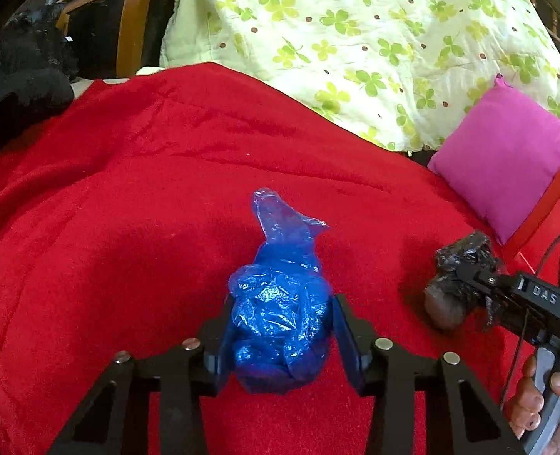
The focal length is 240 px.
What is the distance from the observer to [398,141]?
603 mm

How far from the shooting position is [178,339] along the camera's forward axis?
12.5cm

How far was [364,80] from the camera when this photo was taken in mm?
575

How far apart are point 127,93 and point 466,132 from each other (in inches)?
26.75

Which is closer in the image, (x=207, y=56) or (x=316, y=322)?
(x=316, y=322)

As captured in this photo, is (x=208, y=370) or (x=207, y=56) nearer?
(x=208, y=370)

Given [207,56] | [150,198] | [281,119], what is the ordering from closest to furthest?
[150,198] → [281,119] → [207,56]

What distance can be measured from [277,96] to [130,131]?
0.274 meters

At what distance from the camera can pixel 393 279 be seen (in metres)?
0.198

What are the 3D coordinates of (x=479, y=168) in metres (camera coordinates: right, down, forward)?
(0.430, -0.134, 0.363)

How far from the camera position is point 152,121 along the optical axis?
0.284m

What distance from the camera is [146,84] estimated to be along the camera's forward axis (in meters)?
0.276

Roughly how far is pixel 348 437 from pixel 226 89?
0.460m

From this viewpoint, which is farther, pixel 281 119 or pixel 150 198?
pixel 281 119

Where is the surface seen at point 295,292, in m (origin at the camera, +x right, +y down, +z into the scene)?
(0.007, 0.029, 0.104)

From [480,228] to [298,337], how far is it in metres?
0.454

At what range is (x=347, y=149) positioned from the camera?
0.398 metres

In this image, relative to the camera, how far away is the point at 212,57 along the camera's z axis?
580 millimetres

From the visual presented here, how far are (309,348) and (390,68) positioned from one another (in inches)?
32.19

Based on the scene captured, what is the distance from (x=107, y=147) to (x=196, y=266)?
0.764 ft

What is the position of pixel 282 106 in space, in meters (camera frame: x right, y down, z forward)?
(0.003, -0.223, 0.397)

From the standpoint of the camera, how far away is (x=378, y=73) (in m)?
0.574

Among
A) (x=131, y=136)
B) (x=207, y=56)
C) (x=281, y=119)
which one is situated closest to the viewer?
(x=131, y=136)
